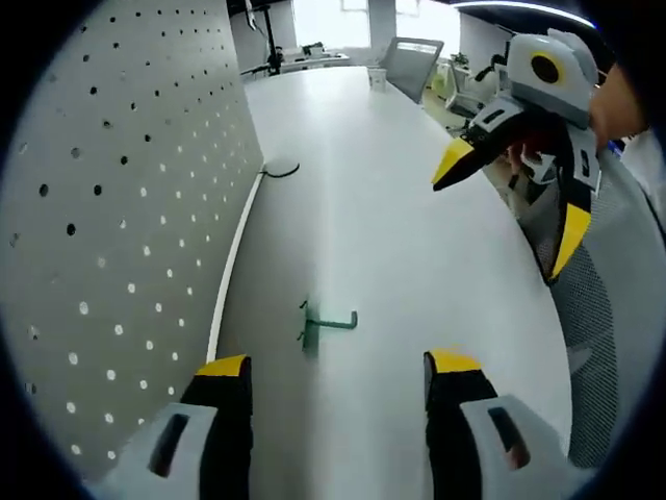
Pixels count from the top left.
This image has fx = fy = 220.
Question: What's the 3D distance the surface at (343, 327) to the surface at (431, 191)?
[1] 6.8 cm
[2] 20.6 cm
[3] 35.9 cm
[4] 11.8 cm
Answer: 2

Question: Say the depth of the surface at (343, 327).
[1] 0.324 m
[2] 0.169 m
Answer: 2

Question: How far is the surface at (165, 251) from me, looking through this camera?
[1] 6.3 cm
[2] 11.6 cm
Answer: 2

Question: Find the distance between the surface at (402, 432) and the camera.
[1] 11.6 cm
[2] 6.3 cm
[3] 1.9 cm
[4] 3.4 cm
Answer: 1

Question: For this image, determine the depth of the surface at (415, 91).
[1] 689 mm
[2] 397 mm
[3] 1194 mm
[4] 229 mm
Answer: 1

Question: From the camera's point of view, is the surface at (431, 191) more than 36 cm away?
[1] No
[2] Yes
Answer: 1

